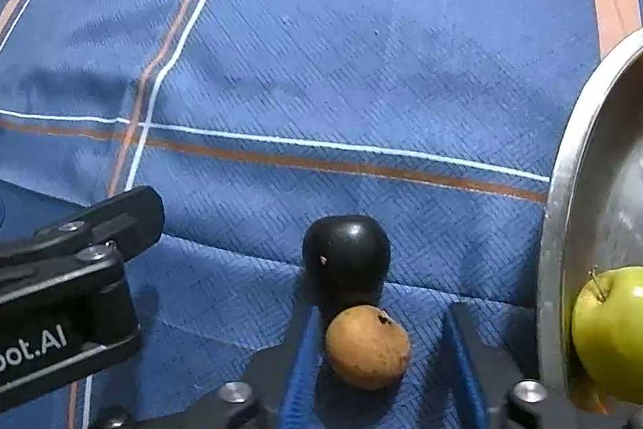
Relative to where the dark fruit near [346, 251] is in the frame, is the green apple near [635, 327] up or down? down
Ignoring left and right, is the small brown round fruit near [369, 349] up or down from the dark fruit near [346, 251] in the picture? down
which direction does the green apple near [635, 327] need to be dragged to reach the small brown round fruit near [369, 349], right or left? left
Is the 1.2 centimetres opening of the gripper wide enough for the small brown round fruit near [369, 349]? no
From the camera's view, to reach the dark fruit near [346, 251], which way must the green apple near [635, 327] travel horizontally? left
